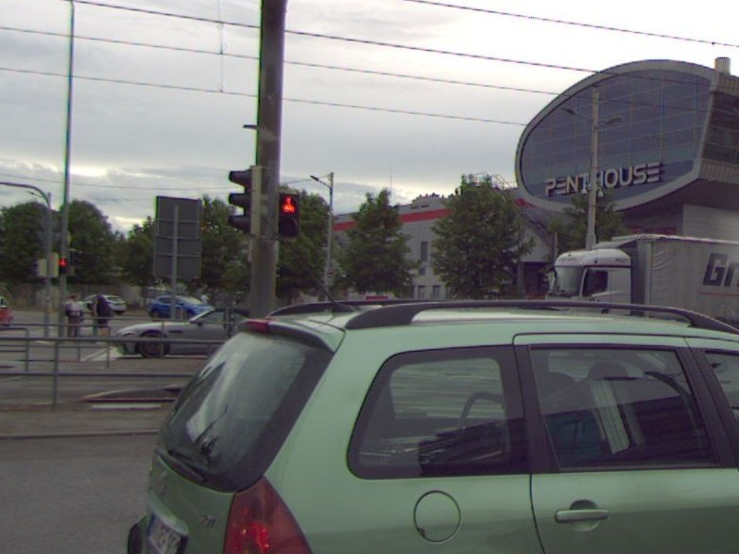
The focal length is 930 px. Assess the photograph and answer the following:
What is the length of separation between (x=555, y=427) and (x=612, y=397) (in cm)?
25

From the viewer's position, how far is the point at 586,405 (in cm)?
328

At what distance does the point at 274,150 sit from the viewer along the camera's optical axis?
43.8ft

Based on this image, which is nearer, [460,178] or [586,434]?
[586,434]

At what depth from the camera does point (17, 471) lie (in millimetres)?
8441

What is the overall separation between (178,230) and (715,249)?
25.4 meters

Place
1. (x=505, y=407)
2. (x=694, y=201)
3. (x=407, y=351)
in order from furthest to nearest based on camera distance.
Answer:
(x=694, y=201), (x=505, y=407), (x=407, y=351)

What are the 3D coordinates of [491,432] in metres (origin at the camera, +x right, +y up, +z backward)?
(0.45, -0.55, -3.42)

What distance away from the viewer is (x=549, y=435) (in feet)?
11.3

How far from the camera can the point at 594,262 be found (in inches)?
1184

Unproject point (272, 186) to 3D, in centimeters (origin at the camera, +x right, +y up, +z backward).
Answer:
(-116, 109, -1240)

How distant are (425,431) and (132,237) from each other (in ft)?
270

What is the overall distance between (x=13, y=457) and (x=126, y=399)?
720 cm

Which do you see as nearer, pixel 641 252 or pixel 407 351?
pixel 407 351

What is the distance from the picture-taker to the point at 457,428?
3.26 meters

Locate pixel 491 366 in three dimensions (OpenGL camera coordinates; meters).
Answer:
(0.43, -0.31, -3.28)

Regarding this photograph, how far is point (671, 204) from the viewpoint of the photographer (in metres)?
60.9

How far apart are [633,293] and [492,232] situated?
28.8 m

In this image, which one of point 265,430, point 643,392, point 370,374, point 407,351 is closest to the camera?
point 370,374

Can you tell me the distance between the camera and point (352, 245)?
6765 centimetres

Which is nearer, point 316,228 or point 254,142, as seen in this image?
point 254,142

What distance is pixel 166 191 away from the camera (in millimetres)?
45872

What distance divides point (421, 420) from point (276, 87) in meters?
10.4
